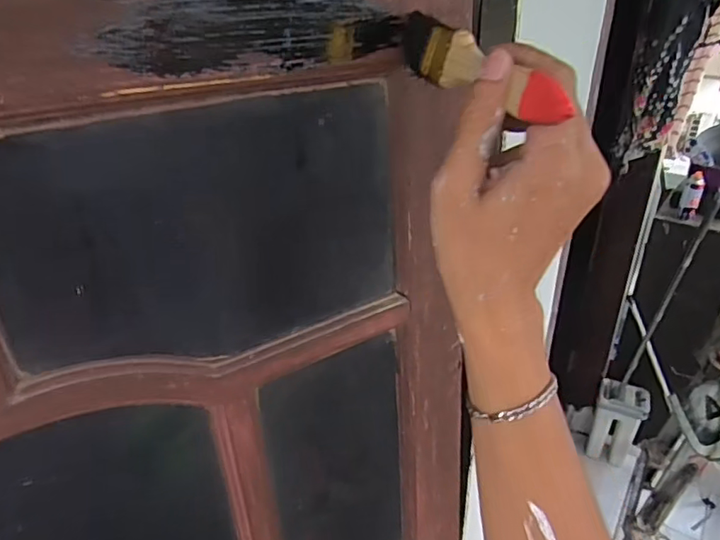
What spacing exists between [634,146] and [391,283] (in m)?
0.954

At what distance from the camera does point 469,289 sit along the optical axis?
268mm

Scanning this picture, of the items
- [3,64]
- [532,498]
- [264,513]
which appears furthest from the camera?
[264,513]

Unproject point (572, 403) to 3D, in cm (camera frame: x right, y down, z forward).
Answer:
(100.3, 62.8, 253.4)

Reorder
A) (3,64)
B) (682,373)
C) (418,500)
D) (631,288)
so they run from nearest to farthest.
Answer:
(3,64) < (418,500) < (682,373) < (631,288)

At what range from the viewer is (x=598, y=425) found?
8.129 feet

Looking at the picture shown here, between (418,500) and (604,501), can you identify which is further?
(604,501)

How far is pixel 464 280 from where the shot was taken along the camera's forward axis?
26.7 centimetres

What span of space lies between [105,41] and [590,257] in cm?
250.8

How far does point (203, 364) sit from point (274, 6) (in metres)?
0.225

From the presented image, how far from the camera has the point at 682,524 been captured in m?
2.139

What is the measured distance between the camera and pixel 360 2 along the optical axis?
12.96 inches

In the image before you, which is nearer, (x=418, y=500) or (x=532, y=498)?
(x=532, y=498)

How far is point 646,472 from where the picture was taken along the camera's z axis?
221.5cm

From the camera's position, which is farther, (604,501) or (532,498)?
(604,501)

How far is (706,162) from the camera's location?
2.154 metres

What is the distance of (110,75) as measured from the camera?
266 millimetres

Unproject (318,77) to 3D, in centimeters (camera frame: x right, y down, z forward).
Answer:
(-2.5, -11.9, 33.5)

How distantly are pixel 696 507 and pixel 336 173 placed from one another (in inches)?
99.53

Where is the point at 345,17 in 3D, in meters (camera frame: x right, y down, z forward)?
(-0.009, -0.153, 0.328)

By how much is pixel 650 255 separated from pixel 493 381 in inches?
88.27

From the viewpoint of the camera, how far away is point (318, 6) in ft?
1.042

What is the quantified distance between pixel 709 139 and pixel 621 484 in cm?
146.5
